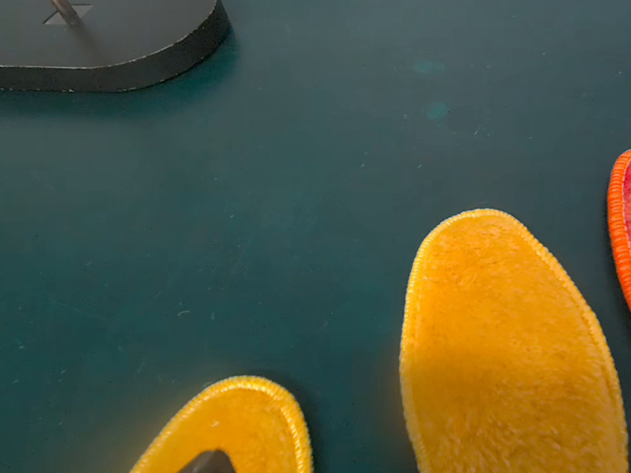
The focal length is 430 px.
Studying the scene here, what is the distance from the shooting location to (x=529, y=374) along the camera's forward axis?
0.15 m

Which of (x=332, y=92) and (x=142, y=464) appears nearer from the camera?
(x=142, y=464)

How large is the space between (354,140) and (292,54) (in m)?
0.11

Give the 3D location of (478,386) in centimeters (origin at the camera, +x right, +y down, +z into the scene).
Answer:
(6.2, 5.4, 15.3)

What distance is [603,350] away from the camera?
14.5 cm

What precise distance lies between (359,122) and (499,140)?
0.285 ft

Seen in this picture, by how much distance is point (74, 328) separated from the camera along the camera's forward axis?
8.87 inches

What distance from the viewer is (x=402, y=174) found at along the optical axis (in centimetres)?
23.5

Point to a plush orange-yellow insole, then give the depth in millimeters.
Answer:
(508, 394), 148 millimeters

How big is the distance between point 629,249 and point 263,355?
0.549 ft

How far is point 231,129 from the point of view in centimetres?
29.1

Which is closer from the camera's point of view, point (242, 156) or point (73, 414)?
point (73, 414)

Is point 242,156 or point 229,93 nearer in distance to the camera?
point 242,156

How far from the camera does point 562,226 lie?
190mm

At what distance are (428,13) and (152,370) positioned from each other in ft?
0.98

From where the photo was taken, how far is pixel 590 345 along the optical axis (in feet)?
0.49

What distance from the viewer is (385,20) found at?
336mm

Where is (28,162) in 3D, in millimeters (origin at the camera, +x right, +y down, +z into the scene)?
(-168, -42, 313)
